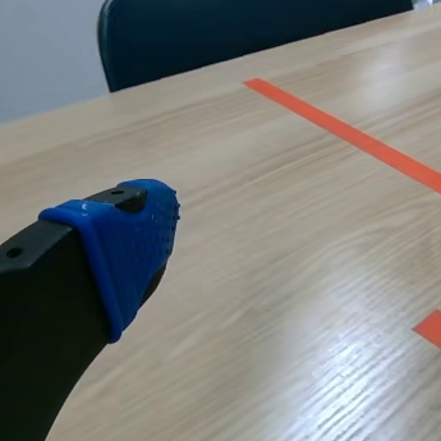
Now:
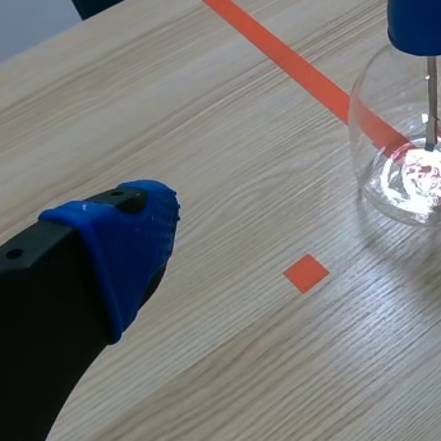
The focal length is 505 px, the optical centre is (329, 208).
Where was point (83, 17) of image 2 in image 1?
[112, 89]
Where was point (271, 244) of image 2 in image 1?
[389, 299]
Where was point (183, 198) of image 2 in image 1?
[265, 251]
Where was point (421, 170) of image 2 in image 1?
out of view
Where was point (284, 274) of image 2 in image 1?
[414, 330]
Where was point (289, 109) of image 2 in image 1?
[368, 175]
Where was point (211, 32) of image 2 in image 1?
[262, 109]
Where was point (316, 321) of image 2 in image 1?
out of view
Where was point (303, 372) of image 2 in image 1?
out of view
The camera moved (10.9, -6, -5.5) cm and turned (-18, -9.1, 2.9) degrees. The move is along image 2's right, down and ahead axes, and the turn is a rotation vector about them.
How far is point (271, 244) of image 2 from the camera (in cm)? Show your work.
Same point in image 1: (389, 299)
Lens distortion: small
With the camera's turn undone = (389, 299) rotated by (18, 9.1, -2.9) degrees = (473, 134)
Disparity in x = 473 - 271 = 202 px
Pixels from centre = 473 - 329 = 144 px
Depth = (focal length × move right - pixels from centre × move ahead) / disparity = (505 × 10.9 - 144 × (-5.5)) / 202 = (5504.5 - (-792)) / 202 = 6296.5 / 202 = 31.2 cm
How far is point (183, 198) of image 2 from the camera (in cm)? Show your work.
Same point in image 1: (265, 251)
Lens distortion: small
With the camera's turn undone = (265, 251) rotated by (18, 9.1, -2.9) degrees = (344, 91)
Disparity in x = 344 - 183 = 161 px
Pixels from centre = 344 - 329 = 15 px
Depth = (focal length × move right - pixels from centre × move ahead) / disparity = (505 × 10.9 - 15 × (-5.5)) / 161 = (5504.5 - (-82.5)) / 161 = 5587 / 161 = 34.7 cm
